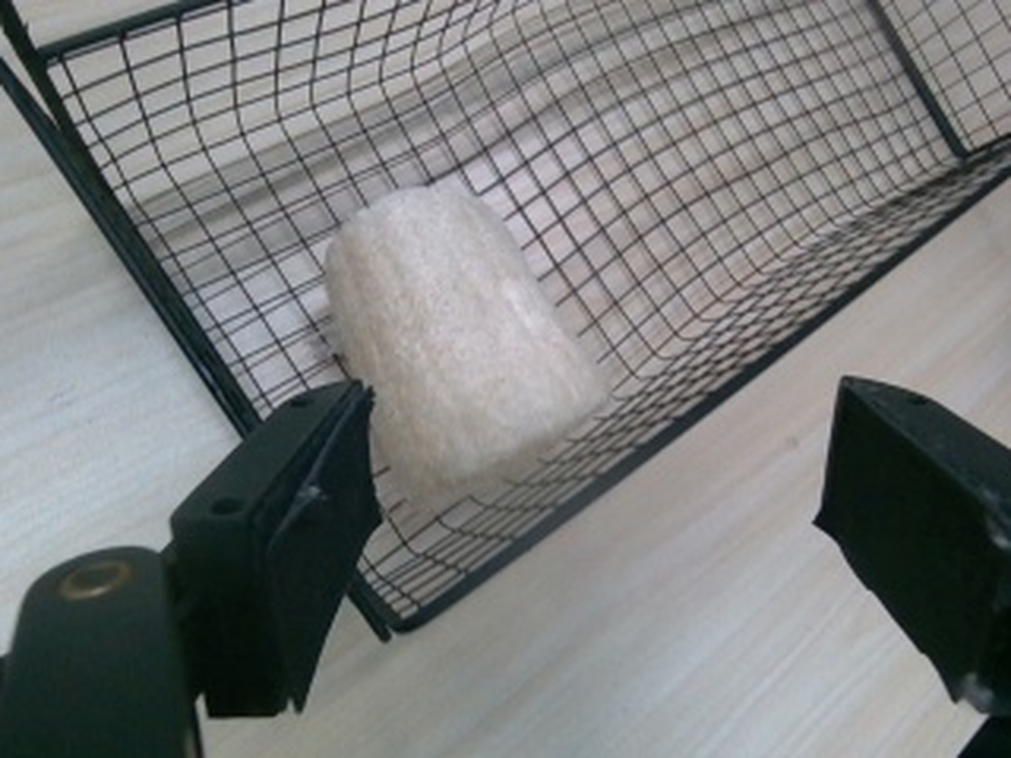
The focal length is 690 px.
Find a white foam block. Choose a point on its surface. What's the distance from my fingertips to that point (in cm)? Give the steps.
Where the fingertips would meet: pixel (592, 424), depth ≈ 11.4 cm
White foam block: pixel (475, 367), depth ≈ 17.4 cm
Forward = object depth - fingertip depth = 17.4 - 11.4 = 6.0 cm
Right of the fingertips ≈ -2.5 cm
Down from the fingertips ≈ -1.0 cm
Distance = sqrt(forward^2 + right^2 + down^2) = sqrt(6.0^2 + (-2.5)^2 + (-1.0)^2) = 6.6 cm
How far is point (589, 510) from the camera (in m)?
0.250
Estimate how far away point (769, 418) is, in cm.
28.4
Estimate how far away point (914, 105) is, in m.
0.348
